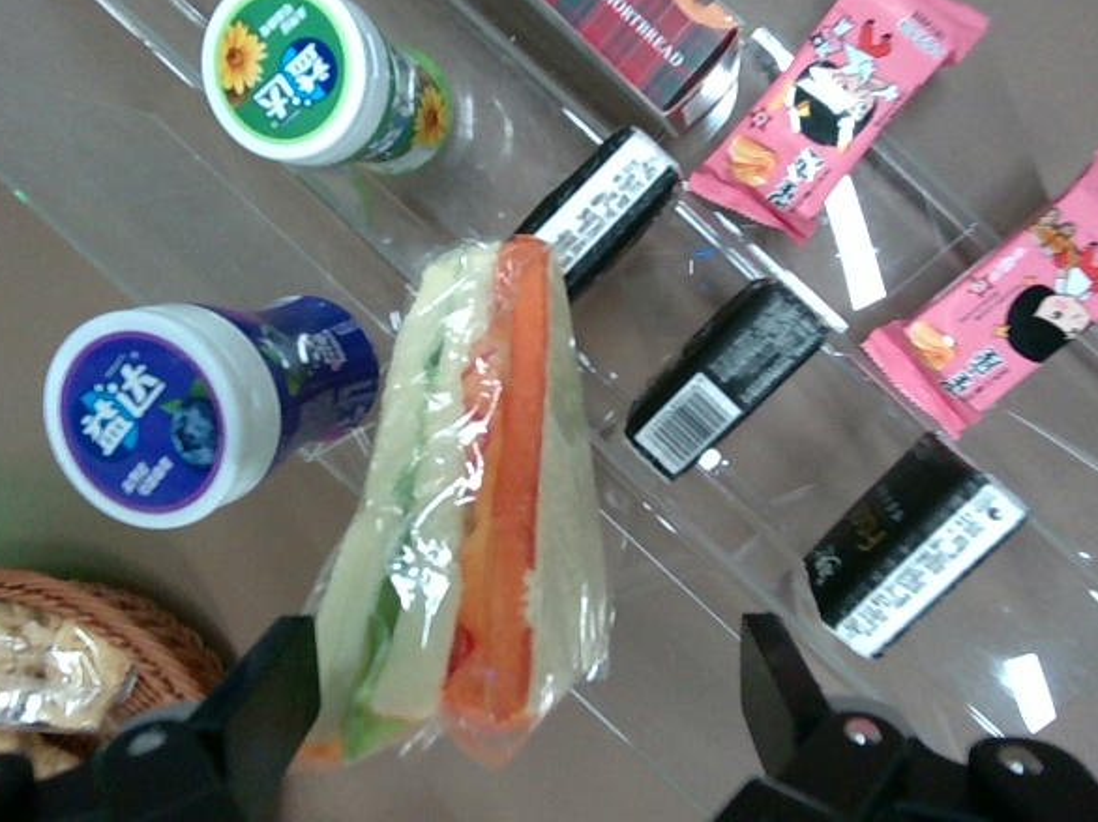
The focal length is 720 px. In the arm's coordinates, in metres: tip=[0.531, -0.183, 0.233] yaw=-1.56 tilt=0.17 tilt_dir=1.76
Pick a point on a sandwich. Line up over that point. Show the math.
Sandwich: at (480, 504)
Spot straight below the gripper: (536, 621)
Error right in the picture ≈ -0.015 m
Error up in the picture ≈ 0.022 m
Picture right, in the arm's axes = (cos(yaw), sin(yaw)) = (cos(-1.56), sin(-1.56)) = (0.011, -1.000)
Picture up, in the arm's axes = (-sin(yaw), cos(yaw)) = (1.000, 0.011)
Move = error right · picture right + error up · picture up = -0.015 · (0.011, -1.000) + 0.022 · (1.000, 0.011) = (0.022, 0.015) m
Target = tip + move = (0.531, -0.183) + (0.022, 0.015) = (0.553, -0.168) m
Distance to move = √(0.022² + 0.015²) = 0.027 m
Lined up already (within 0.02 m)? 0.027 ≥ 0.02, so no
